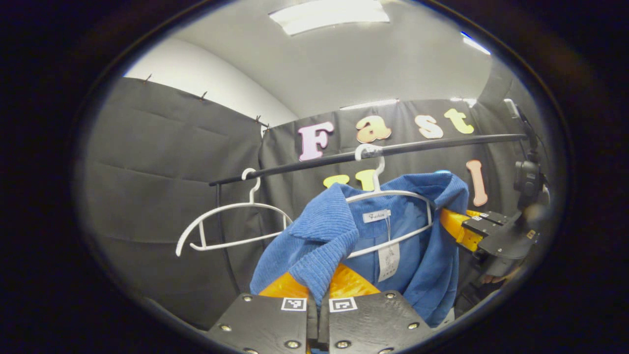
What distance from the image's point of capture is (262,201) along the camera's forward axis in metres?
1.120

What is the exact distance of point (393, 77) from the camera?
1761 millimetres

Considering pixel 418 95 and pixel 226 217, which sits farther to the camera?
pixel 418 95

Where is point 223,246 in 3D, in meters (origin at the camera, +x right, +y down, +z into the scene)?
(-0.192, 0.159, 0.261)

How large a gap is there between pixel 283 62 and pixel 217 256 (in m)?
2.626

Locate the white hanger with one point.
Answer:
(377,193)

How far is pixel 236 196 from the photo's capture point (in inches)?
39.41

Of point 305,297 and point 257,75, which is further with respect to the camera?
point 257,75

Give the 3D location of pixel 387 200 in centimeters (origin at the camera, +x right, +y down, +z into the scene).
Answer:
(13.1, 4.4, 25.8)

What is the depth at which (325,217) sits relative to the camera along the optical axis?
6.14 inches

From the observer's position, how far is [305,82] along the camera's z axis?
211.7cm

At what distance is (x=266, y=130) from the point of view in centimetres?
143.4

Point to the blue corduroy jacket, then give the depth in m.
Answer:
[319, 236], 0.137 m

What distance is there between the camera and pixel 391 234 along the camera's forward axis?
0.240 m

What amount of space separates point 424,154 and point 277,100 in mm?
2512

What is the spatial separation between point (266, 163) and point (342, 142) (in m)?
0.635

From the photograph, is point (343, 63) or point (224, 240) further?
point (343, 63)

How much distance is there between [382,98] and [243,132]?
2.506m

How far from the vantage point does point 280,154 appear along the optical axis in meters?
1.246
